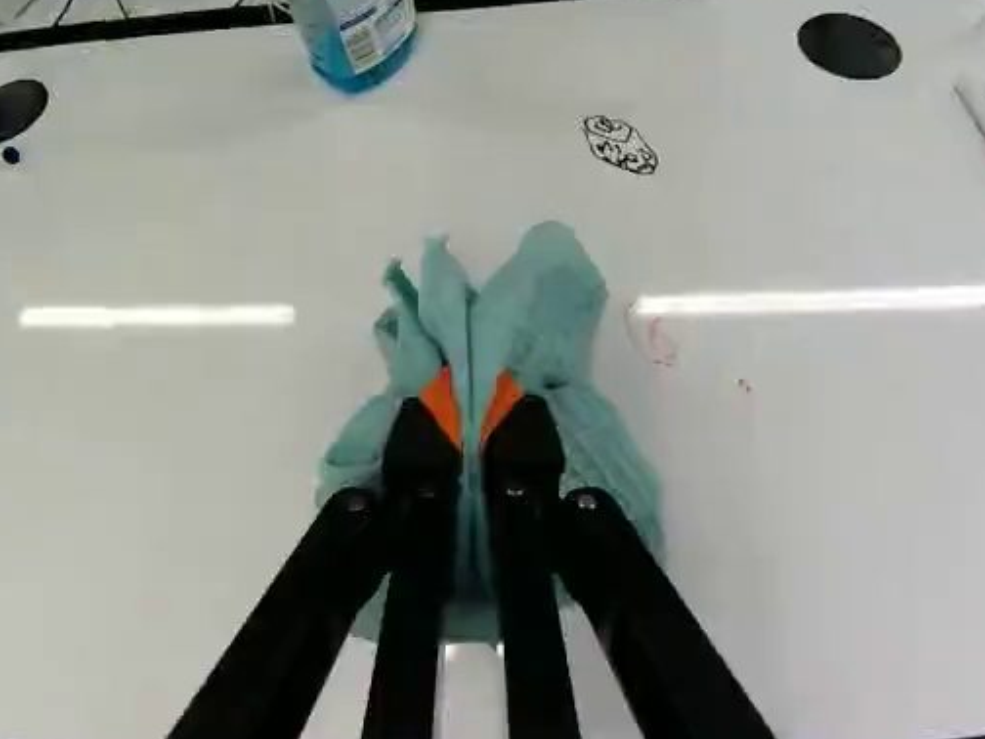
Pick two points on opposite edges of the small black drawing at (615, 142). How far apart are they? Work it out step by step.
Actual size: about 7.2 cm
Edge pixels: (580, 126), (657, 161)
Size in the image = sqrt((657 - 580)^2 + (161 - 126)^2) = 85 px
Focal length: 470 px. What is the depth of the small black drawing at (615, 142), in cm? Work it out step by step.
Distance = focal length * actual size / size in the image = 470 * 7.2 / 85 = 39.8 cm
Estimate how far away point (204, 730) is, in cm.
7.7
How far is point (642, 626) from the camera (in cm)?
9.3
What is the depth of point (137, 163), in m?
0.424
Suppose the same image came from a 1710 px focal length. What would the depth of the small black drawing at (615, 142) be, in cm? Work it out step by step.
Distance = focal length * actual size / size in the image = 1710 * 7.2 / 85 = 144.8 cm
